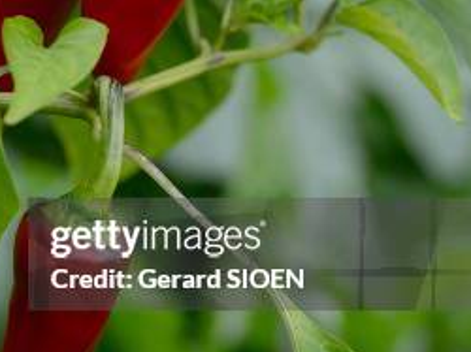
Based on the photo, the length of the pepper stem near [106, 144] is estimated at 1.4 in.
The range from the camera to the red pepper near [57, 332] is 31.6 in.
